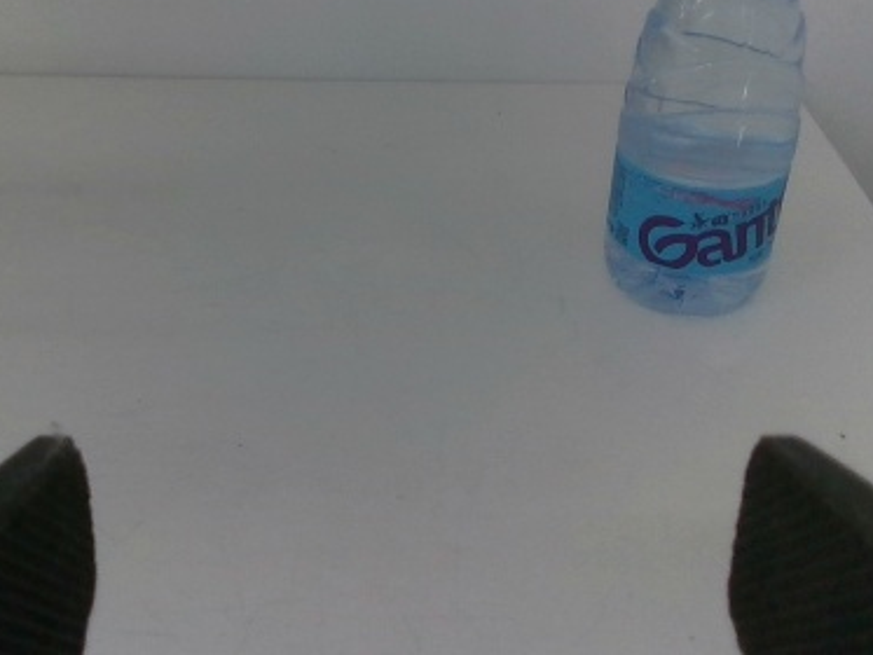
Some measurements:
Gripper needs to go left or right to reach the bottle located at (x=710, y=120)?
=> Right
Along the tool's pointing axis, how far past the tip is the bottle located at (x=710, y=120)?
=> 11.1 inches
